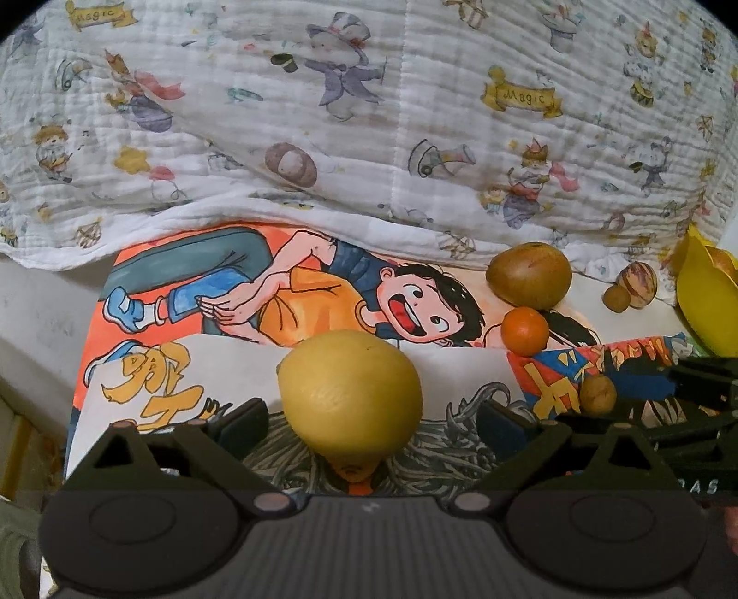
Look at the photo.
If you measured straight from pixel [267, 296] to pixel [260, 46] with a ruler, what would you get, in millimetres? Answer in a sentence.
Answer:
The real-world distance between pixel [267, 296] and pixel [260, 46] is approximately 164 millimetres.
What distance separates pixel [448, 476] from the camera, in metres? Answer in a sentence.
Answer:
Pixel [448, 476] is at a depth of 0.151 metres.
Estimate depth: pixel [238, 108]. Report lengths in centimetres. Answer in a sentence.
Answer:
From the viewpoint of this photo, pixel [238, 108] is 18.2 centimetres away.
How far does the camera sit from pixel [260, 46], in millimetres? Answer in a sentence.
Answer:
The depth of pixel [260, 46] is 153 millimetres.
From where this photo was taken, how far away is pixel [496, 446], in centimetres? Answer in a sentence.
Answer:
The camera is separated from pixel [496, 446] by 12.4 centimetres.
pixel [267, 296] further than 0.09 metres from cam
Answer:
yes
